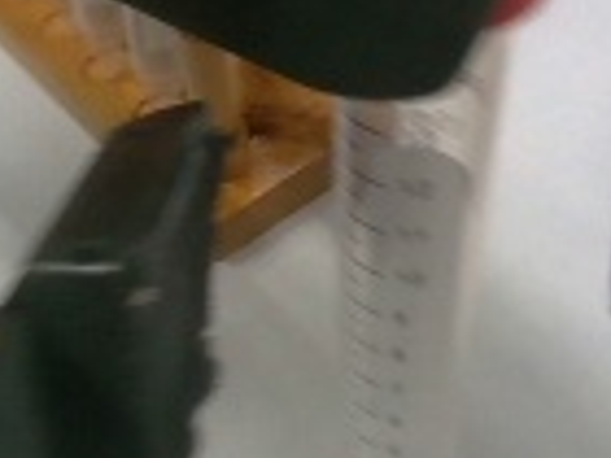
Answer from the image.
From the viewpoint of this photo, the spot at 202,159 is 11.1 centimeters away.
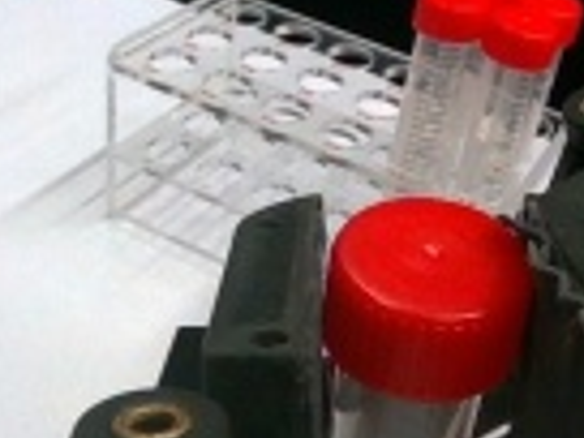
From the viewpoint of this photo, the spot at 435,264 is 9.7 centimeters away.
